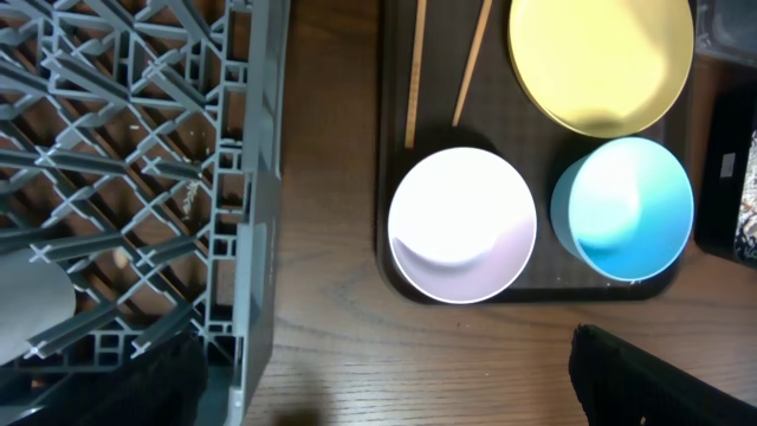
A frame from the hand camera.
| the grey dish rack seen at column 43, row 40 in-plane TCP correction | left by 238 millimetres, then up by 64 millimetres |
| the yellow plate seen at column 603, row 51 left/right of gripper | right |
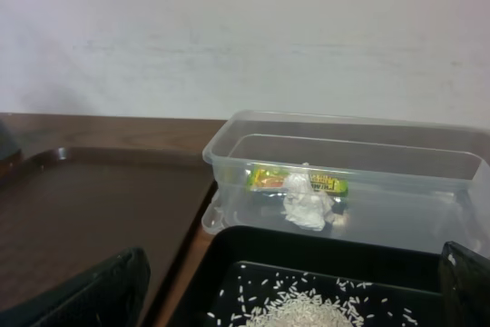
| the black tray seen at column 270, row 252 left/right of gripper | left |
